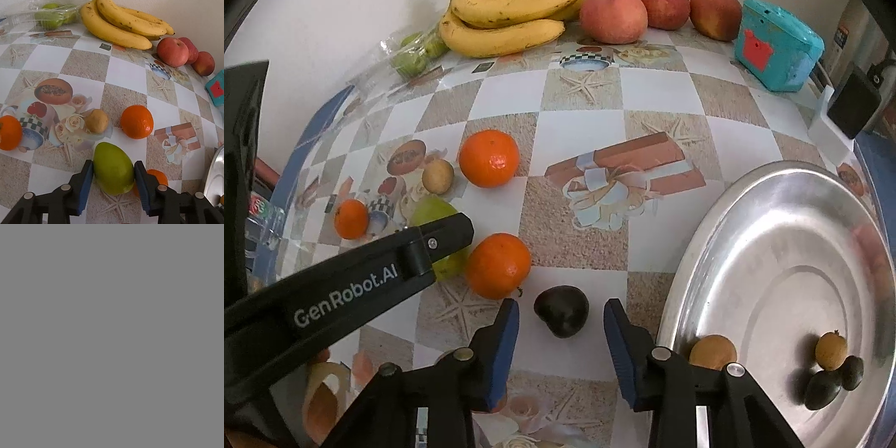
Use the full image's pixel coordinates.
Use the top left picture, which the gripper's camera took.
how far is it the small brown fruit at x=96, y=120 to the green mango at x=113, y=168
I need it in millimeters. ~52 mm
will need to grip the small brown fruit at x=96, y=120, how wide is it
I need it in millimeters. ~25 mm
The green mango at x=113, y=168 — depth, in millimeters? ~104 mm
